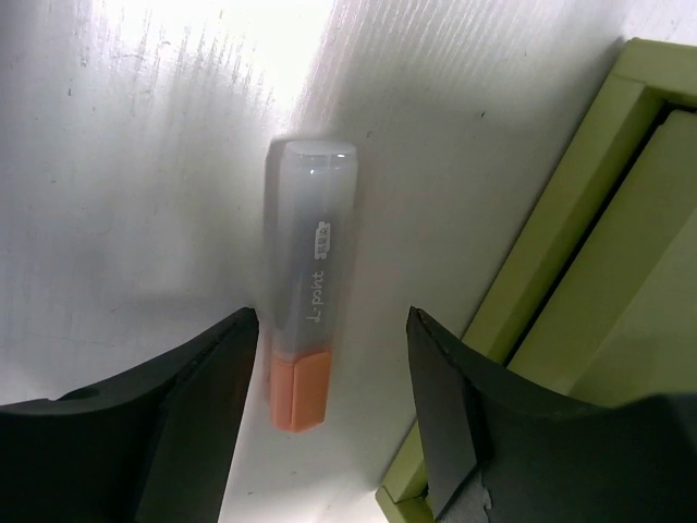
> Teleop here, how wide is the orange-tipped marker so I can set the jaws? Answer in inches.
0.9
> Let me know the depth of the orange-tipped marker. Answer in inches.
5.8
